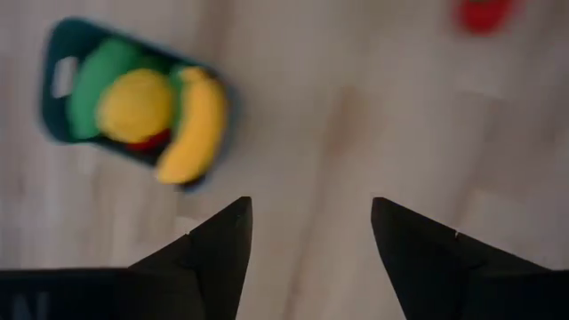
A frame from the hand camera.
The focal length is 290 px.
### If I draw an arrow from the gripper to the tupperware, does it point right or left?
Left

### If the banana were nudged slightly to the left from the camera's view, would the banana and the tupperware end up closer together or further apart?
Closer together

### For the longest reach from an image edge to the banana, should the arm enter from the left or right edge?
Right

